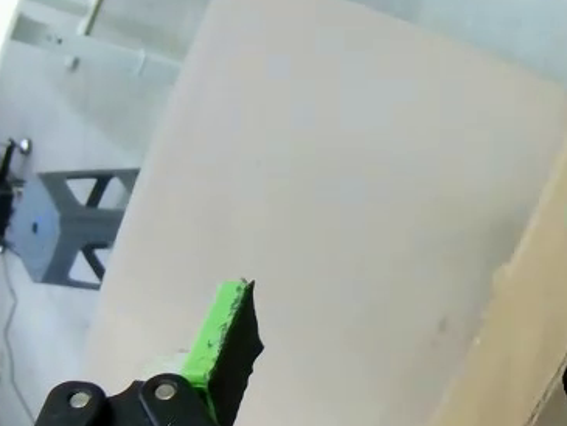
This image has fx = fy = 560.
closest between the surface at (84, 268) and the surface at (459, 106)	the surface at (459, 106)
farthest of the surface at (358, 170) and the surface at (50, 296)	the surface at (50, 296)
nearest to cam (the surface at (160, 207)|the surface at (89, 146))	the surface at (160, 207)
camera range to the surface at (69, 134)	6.8 ft
distance between the surface at (69, 134) and the surface at (89, 146)	0.5 ft
